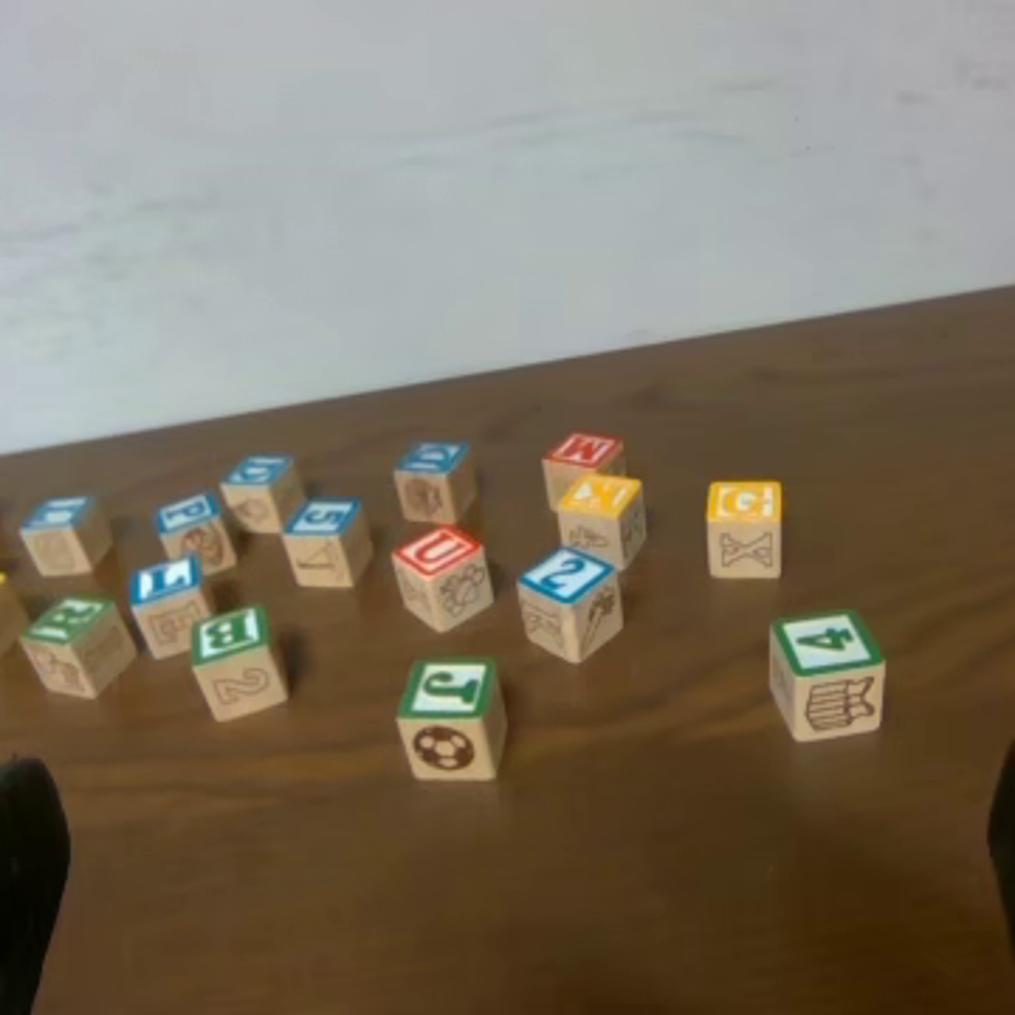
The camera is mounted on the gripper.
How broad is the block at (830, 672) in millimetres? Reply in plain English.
39 mm
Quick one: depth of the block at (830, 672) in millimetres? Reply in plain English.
It's about 297 mm away.
